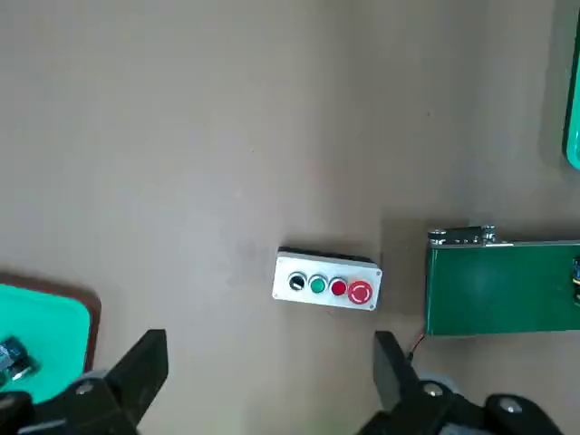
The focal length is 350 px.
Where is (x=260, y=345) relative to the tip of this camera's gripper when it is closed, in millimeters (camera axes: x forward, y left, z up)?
(495, 49, -178)

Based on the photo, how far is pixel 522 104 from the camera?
590 mm

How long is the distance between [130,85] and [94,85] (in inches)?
2.30

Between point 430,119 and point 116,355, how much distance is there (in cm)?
70.3

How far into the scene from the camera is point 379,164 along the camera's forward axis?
600 mm

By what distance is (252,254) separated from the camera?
62.1 centimetres

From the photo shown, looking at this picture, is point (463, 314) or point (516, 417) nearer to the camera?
point (516, 417)

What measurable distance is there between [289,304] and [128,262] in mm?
295

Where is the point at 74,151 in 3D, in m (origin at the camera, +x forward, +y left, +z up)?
(0.582, 0.362, 0.118)

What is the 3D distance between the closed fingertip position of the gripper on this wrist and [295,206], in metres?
0.46

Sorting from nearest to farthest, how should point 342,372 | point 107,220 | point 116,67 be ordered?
point 116,67 < point 107,220 < point 342,372

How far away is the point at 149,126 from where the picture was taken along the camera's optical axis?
0.58 m

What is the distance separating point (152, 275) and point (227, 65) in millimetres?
381

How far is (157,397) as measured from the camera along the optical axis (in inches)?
26.13

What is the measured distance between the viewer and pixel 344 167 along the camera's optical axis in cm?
60.0

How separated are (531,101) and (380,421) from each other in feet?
2.26

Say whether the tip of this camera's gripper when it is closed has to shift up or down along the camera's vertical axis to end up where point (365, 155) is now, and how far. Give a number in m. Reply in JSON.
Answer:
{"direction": "up", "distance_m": 0.165}

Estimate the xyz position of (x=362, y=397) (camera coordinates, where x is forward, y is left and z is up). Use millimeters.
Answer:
(676, -138, -338)

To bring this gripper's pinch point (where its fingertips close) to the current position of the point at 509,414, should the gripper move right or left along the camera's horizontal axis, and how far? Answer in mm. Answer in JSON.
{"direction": "right", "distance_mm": 62}

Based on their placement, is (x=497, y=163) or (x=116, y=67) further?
(x=497, y=163)

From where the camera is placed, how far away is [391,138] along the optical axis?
0.59 metres

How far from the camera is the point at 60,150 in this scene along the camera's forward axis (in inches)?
22.88

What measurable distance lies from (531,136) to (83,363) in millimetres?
887

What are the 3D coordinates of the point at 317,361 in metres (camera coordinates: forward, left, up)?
(0.660, -0.049, -0.261)

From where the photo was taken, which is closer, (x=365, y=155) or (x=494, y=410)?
(x=494, y=410)

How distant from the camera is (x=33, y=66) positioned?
0.56 meters

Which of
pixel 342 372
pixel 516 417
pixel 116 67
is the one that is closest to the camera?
pixel 516 417
